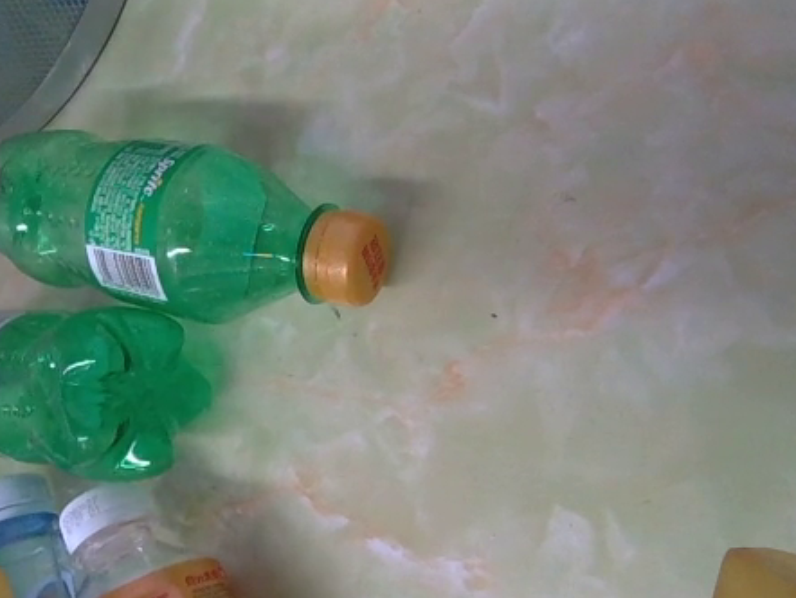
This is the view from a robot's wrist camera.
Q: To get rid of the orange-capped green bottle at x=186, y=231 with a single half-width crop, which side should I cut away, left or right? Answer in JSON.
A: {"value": "left"}
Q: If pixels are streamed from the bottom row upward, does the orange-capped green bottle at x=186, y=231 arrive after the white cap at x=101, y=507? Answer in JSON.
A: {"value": "yes"}
